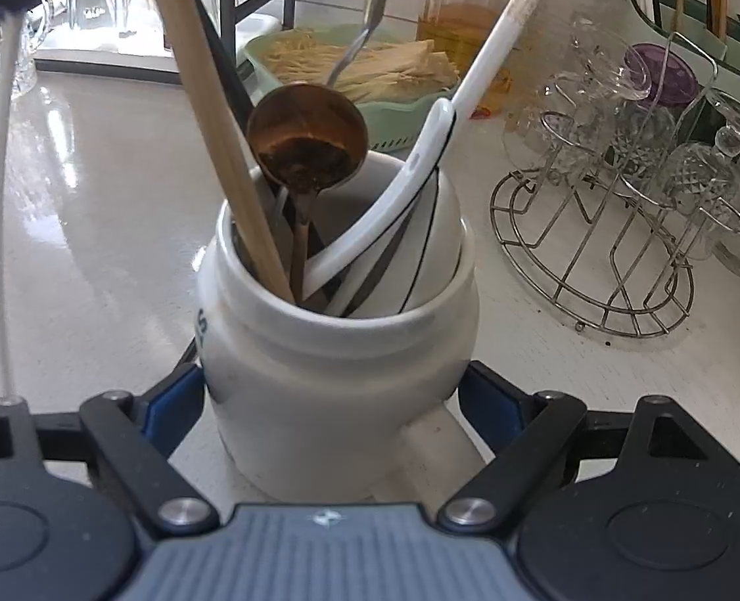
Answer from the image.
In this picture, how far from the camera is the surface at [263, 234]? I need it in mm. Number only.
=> 96
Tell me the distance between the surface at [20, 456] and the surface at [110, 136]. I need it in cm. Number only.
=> 35.0
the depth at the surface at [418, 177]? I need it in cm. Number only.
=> 9.8
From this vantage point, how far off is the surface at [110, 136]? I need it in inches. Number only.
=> 13.1
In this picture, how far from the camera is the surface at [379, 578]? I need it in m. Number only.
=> 0.047
